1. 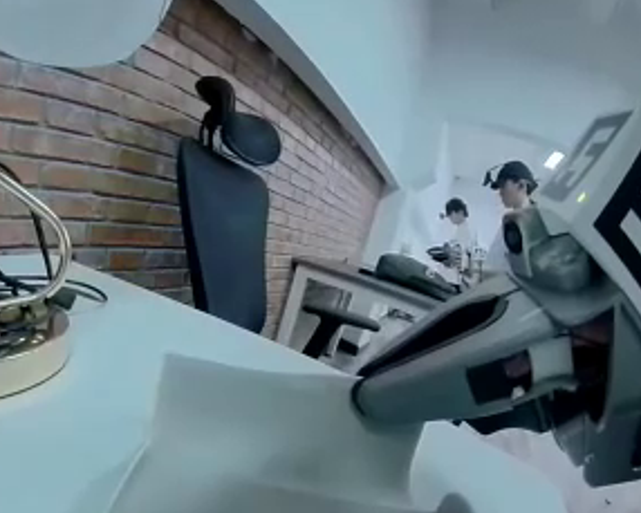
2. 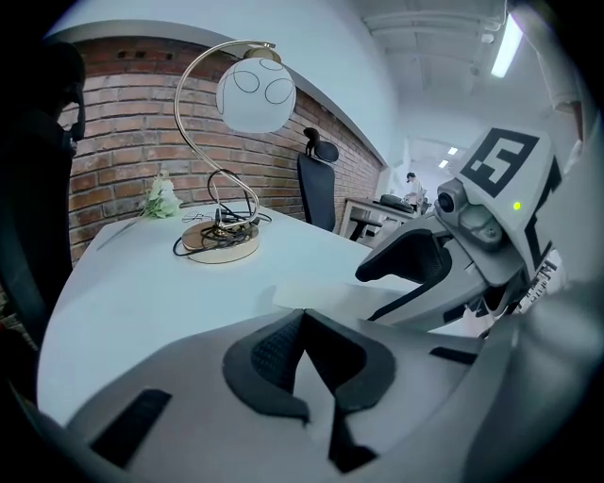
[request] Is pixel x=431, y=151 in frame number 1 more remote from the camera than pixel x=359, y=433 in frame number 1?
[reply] yes
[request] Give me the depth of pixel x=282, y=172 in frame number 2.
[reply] Roughly 80.7 cm from the viewpoint.
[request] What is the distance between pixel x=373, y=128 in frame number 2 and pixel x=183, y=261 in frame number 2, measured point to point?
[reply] They're about 193.5 cm apart.
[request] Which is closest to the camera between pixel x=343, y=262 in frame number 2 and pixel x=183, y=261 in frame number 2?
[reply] Looks like pixel x=183, y=261 in frame number 2.
